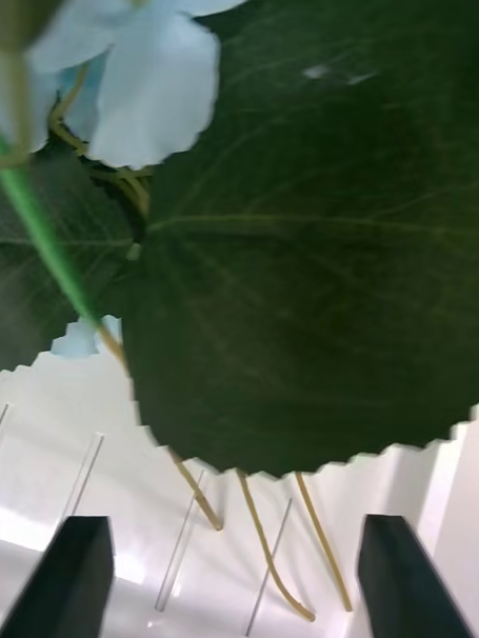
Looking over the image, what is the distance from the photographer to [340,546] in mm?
227

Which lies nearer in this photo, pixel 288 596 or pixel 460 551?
pixel 288 596

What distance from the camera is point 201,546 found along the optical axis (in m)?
0.22

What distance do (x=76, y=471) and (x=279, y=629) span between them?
138mm

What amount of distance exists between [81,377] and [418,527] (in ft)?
0.62

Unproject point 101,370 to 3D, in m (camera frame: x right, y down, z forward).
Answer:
(-0.073, 0.027, 0.219)

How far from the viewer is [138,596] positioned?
0.21 meters

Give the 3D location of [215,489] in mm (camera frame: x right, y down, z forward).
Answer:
(-13, 92, 221)

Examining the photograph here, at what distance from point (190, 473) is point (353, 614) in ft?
0.39

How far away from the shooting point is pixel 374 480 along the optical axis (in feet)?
0.76

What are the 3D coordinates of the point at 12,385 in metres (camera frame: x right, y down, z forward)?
(-0.117, 0.035, 0.212)

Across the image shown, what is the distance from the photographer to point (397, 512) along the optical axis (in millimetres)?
223

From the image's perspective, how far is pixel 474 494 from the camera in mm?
250

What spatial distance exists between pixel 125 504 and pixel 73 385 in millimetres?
68

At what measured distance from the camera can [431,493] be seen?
0.21 meters

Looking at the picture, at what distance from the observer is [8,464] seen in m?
0.21

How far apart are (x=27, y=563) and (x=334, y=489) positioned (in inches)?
6.47

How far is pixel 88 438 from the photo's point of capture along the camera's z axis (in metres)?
0.21

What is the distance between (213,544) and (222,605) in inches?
1.27
